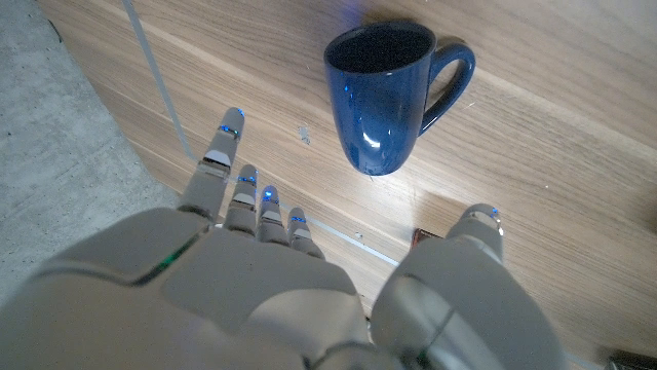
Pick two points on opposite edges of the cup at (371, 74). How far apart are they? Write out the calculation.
True size ≈ 11.5 cm
Edges: (332, 41), (431, 124)
Size in pixels = √((431 - 332)² + (124 - 41)²) = 129 px
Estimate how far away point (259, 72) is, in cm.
28.8
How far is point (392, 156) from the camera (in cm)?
20.6
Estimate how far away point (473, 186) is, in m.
0.27
